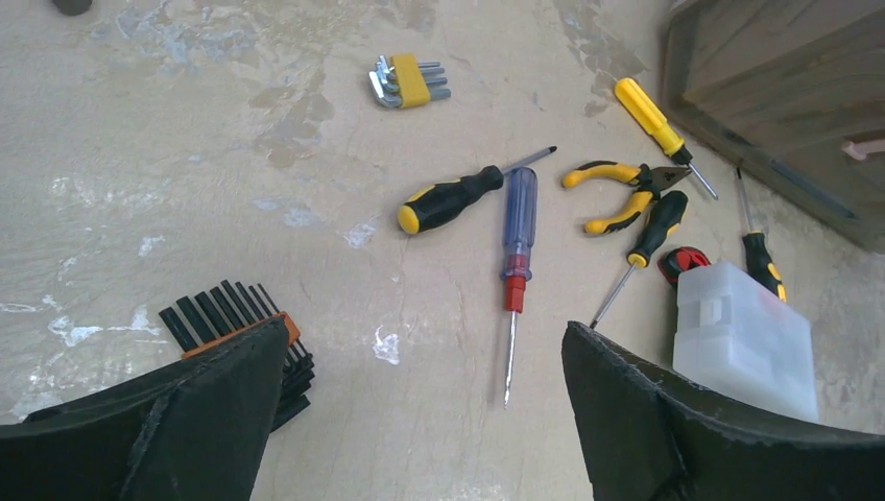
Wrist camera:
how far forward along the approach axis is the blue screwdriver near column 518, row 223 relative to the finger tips approximately 139 millimetres
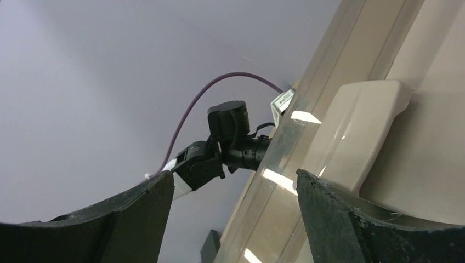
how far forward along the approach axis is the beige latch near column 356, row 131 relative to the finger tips approximately 25 millimetres
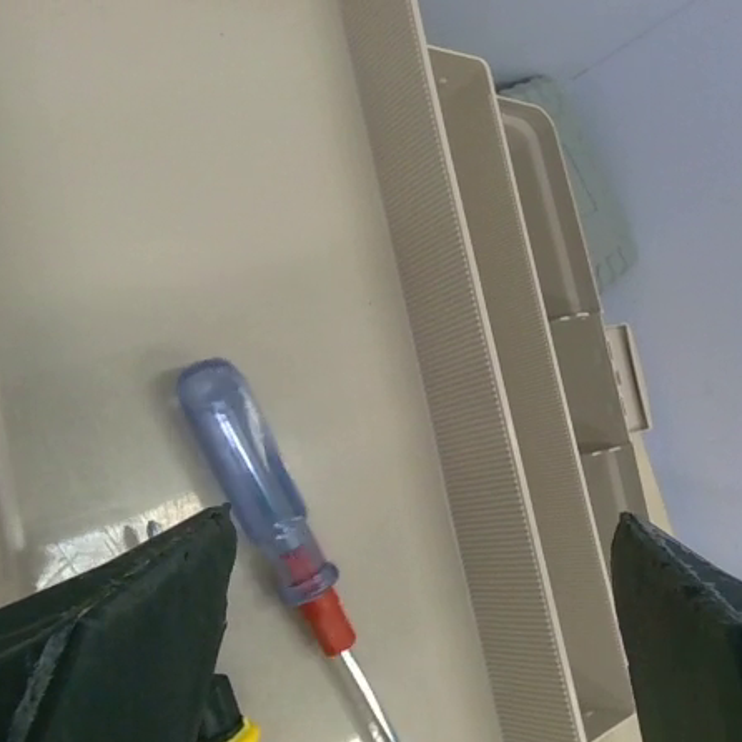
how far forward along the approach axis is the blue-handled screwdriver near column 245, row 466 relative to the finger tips approximately 51 millimetres
